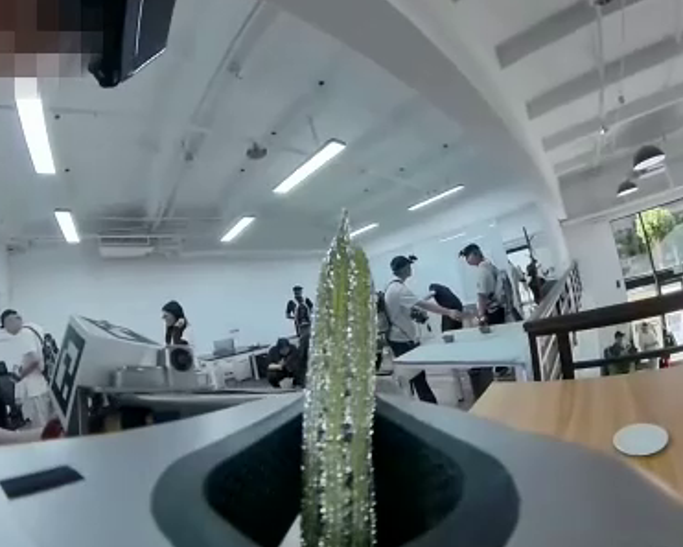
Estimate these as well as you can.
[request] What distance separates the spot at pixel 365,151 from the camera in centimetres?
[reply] 430 cm, roughly.
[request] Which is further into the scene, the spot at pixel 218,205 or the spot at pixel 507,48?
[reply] The spot at pixel 218,205 is farther.
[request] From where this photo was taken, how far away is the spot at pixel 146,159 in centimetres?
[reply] 280 cm.
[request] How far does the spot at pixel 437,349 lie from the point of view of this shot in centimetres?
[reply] The spot at pixel 437,349 sits about 223 cm away.
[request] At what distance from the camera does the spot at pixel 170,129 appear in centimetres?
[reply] It's roughly 247 cm from the lens.
